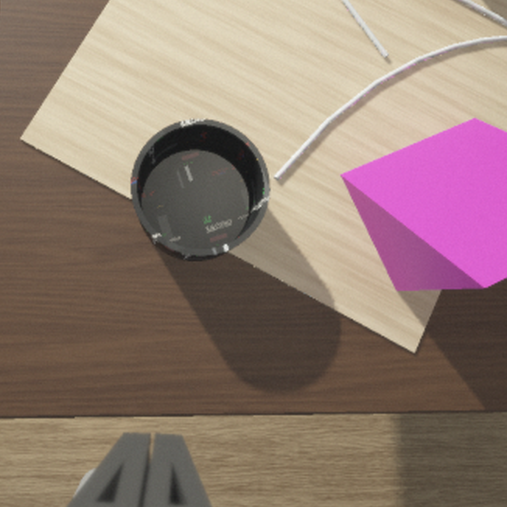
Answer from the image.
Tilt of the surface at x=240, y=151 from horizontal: 89°
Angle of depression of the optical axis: 79°
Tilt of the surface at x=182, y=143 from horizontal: 88°
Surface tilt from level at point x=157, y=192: 0°
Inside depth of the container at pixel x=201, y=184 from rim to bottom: 4.7 cm
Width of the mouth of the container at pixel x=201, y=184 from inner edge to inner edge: 6.9 cm
